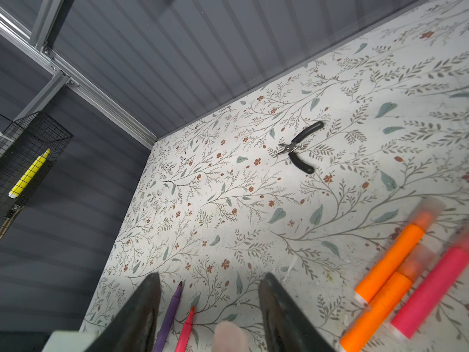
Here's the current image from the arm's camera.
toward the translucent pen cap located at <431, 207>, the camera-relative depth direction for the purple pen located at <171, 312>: closer
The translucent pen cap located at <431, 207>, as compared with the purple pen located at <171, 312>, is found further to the right in the image.
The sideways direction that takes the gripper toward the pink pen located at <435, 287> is right.
